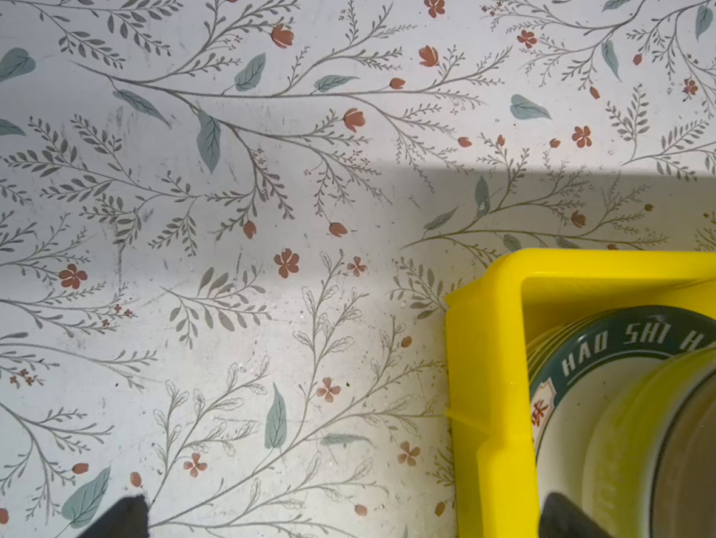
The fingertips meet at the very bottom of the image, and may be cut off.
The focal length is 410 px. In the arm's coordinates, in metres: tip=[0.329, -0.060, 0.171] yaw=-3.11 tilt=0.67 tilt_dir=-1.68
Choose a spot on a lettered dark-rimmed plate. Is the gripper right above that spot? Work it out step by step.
Lettered dark-rimmed plate: pixel (639, 334)
Where the gripper would land: (305, 428)
Offset right in the image ≈ 0.193 m
Offset up in the image ≈ 0.050 m
Image right, in the arm's axes = (cos(yaw), sin(yaw)) = (cos(-3.11), sin(-3.11)) = (-1.000, -0.032)
Image up, in the arm's axes = (-sin(yaw), cos(yaw)) = (0.032, -1.000)
Move = offset right · image right + offset up · image up = 0.193 · (-1.000, -0.032) + 0.050 · (0.032, -1.000) = (-0.191, -0.056) m
Goal = tip + move = (0.329, -0.060) + (-0.191, -0.056) = (0.138, -0.116) m
Length of the move = √((-0.191)² + (-0.056)²) = 0.199 m
Lined up (within 0.02 m)? 0.199 ≥ 0.02, so no
